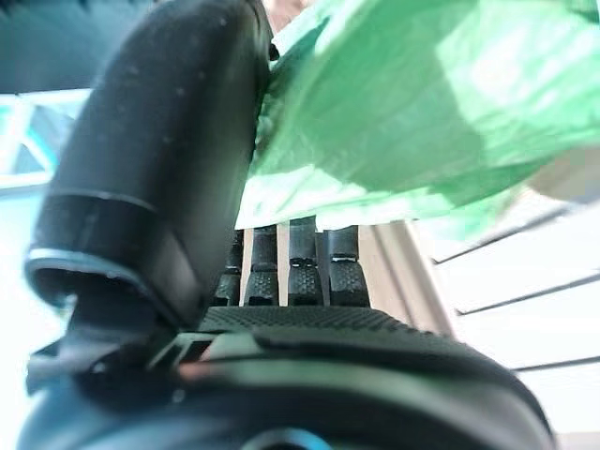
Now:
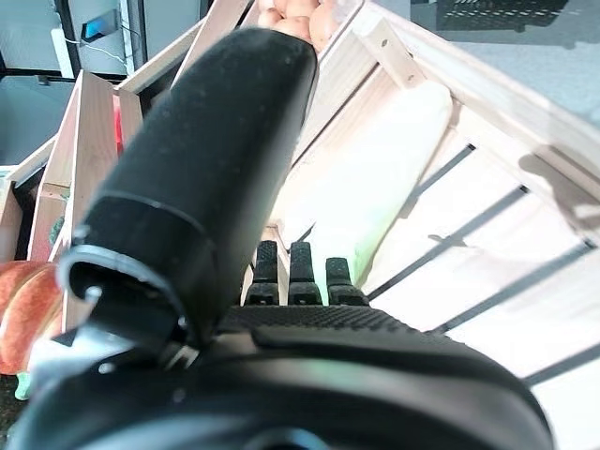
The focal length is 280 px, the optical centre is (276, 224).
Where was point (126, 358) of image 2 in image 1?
on the gripper
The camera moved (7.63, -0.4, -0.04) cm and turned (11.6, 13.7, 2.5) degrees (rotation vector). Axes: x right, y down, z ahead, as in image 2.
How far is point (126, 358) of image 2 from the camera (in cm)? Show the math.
In image 1: it moves with the camera, so can't triangulate
Depth by eye: about 4.8 cm
